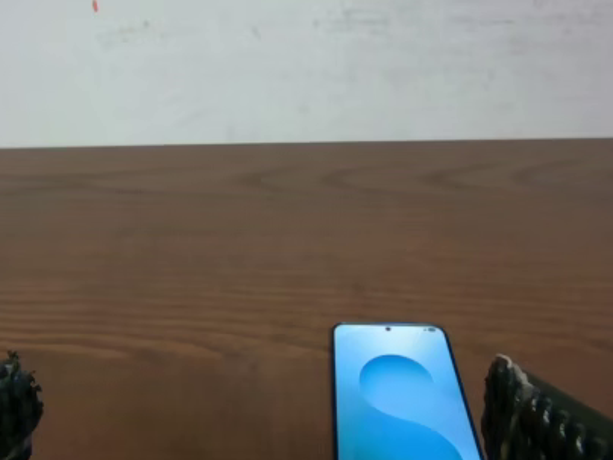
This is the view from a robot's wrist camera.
**Is the distance from the camera to the spot at pixel <55, 450> smaller than the distance from the camera to the spot at pixel <446, 292>? True or false?**
True

**Tell me how far it is between the spot at pixel <144, 403> and the spot at pixel <55, 450>. Reply in plain English.**
Just about 53mm.

**For this image, determine the depth of the spot at pixel <38, 66>. Reply in plain English.**
It's 546mm away.

**The spot at pixel <414, 18> from the spot at pixel <38, 66>, distance? Reply in plain English.**
Approximately 434mm.

